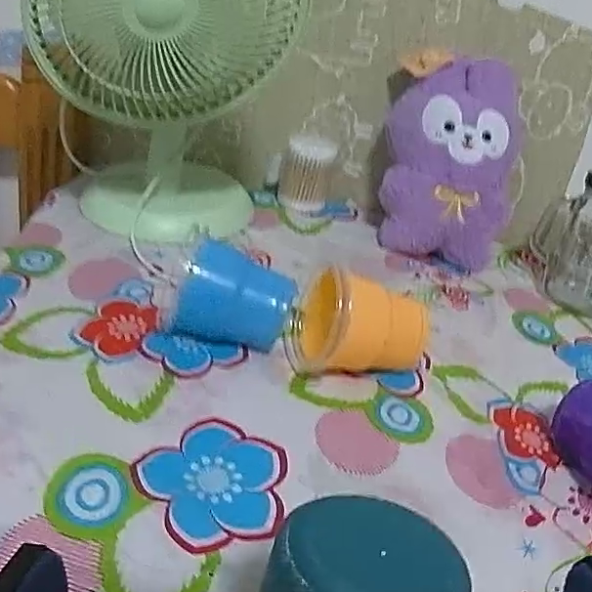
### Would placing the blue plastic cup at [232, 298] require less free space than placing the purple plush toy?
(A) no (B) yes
B

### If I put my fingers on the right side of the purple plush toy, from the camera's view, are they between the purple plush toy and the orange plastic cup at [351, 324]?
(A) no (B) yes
A

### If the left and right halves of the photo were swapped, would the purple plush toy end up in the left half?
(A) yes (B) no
A

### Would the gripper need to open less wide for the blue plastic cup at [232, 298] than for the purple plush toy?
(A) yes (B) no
A

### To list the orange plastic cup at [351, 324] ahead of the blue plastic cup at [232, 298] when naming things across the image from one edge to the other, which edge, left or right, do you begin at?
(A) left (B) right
B

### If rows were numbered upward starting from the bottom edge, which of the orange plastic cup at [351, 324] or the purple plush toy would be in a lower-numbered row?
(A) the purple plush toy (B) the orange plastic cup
B

